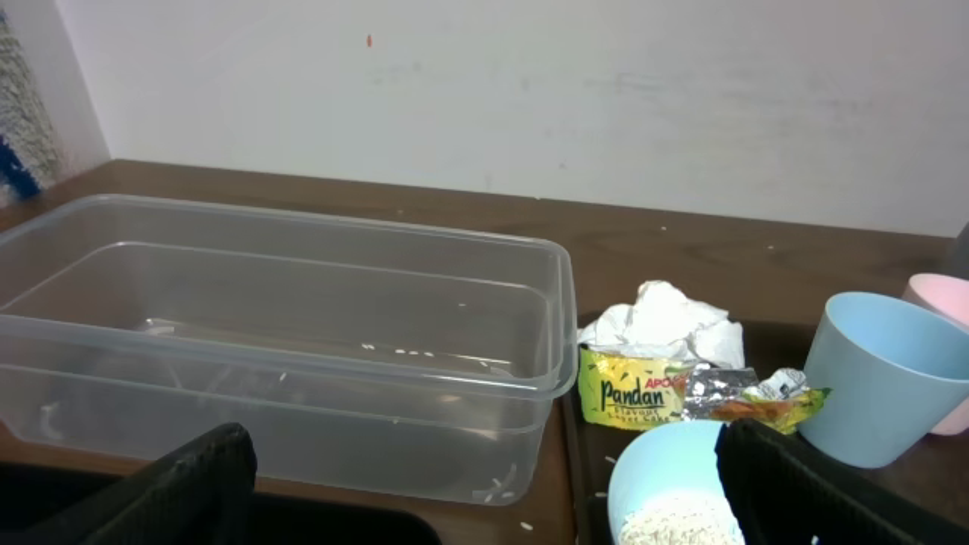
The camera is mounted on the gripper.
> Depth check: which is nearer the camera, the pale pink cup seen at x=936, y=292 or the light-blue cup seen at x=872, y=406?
light-blue cup
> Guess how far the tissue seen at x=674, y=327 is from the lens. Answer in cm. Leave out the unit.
35.3
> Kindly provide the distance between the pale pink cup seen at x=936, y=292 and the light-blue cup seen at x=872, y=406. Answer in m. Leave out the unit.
0.119
